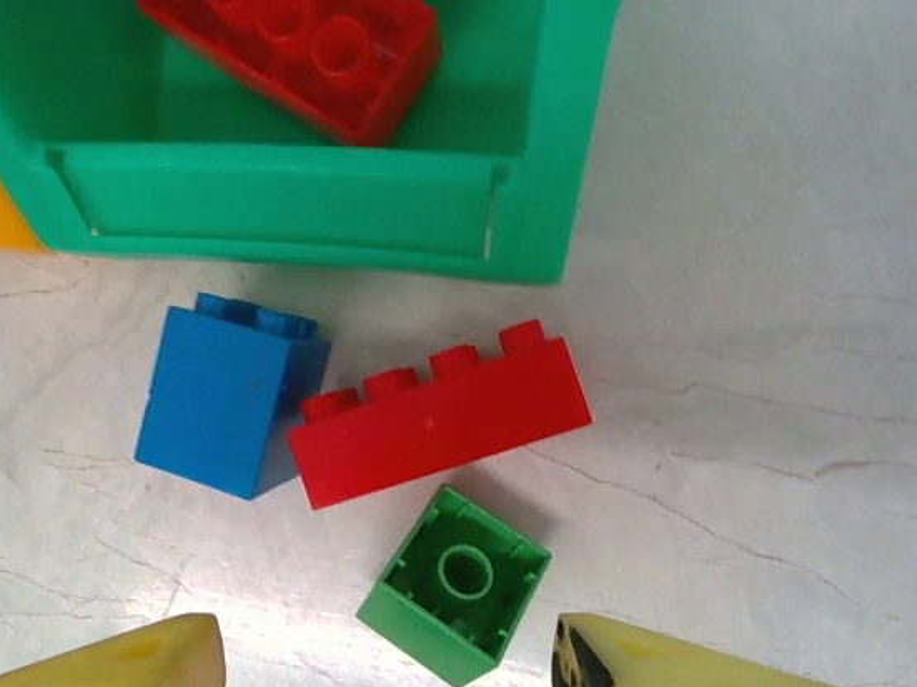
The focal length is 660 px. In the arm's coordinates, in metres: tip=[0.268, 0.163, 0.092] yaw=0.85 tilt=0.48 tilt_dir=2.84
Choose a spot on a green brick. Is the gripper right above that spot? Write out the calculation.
Green brick: pixel (448, 599)
Spot straight below the gripper: (443, 538)
Gap right in the picture ≈ 0.002 m
Gap up in the picture ≈ -0.013 m
Picture right, in the arm's axes = (cos(yaw), sin(yaw)) = (cos(0.85), sin(0.85)) = (0.660, 0.751)
Picture up, in the arm's axes = (-sin(yaw), cos(yaw)) = (-0.751, 0.660)
Move = gap right * picture right + gap up * picture up = 0.002 * (0.660, 0.751) + (-0.013) * (-0.751, 0.660) = (0.011, -0.007) m
Goal = tip + move = (0.268, 0.163) + (0.011, -0.007) = (0.279, 0.156) m
Distance to move = sqrt(0.011^2 + (-0.007)^2) = 0.013 m
Lined up (within 0.02 m)? 0.013 < 0.02, so yes
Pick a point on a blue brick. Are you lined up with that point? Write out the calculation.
Blue brick: pixel (238, 365)
Spot straight below the gripper: (443, 538)
Gap right in the picture ≈ -0.043 m
Gap up in the picture ≈ 0.042 m
Picture right, in the arm's axes = (cos(yaw), sin(yaw)) = (cos(0.85), sin(0.85)) = (0.660, 0.751)
Picture up, in the arm's axes = (-sin(yaw), cos(yaw)) = (-0.751, 0.660)
Move = gap right * picture right + gap up * picture up = -0.043 * (0.660, 0.751) + 0.042 * (-0.751, 0.660) = (-0.060, -0.005) m
Goal = tip + move = (0.268, 0.163) + (-0.060, -0.005) = (0.208, 0.158) m
Distance to move = sqrt((-0.060)^2 + (-0.005)^2) = 0.060 m
Lined up (within 0.02 m)? 0.060 >= 0.02, so no
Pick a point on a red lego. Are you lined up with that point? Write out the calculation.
Red lego: pixel (481, 408)
Spot straight below the gripper: (443, 538)
Gap right in the picture ≈ 0.011 m
Gap up in the picture ≈ 0.033 m
Picture right, in the arm's axes = (cos(yaw), sin(yaw)) = (cos(0.85), sin(0.85)) = (0.660, 0.751)
Picture up, in the arm's axes = (-sin(yaw), cos(yaw)) = (-0.751, 0.660)
Move = gap right * picture right + gap up * picture up = 0.011 * (0.660, 0.751) + 0.033 * (-0.751, 0.660) = (-0.018, 0.030) m
Goal = tip + move = (0.268, 0.163) + (-0.018, 0.030) = (0.250, 0.193) m
Distance to move = sqrt((-0.018)^2 + 0.030^2) = 0.035 m
Lined up (within 0.02 m)? 0.035 >= 0.02, so no
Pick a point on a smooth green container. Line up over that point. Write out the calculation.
Smooth green container: pixel (127, 148)
Spot straight below the gripper: (443, 538)
Gap right in the picture ≈ -0.059 m
Gap up in the picture ≈ 0.087 m
Picture right, in the arm's axes = (cos(yaw), sin(yaw)) = (cos(0.85), sin(0.85)) = (0.660, 0.751)
Picture up, in the arm's axes = (-sin(yaw), cos(yaw)) = (-0.751, 0.660)
Move = gap right * picture right + gap up * picture up = -0.059 * (0.660, 0.751) + 0.087 * (-0.751, 0.660) = (-0.104, 0.013) m
Goal = tip + move = (0.268, 0.163) + (-0.104, 0.013) = (0.164, 0.176) m
Distance to move = sqrt((-0.104)^2 + 0.013^2) = 0.105 m
Lined up to begin with (within 0.02 m)? 0.105 >= 0.02, so no
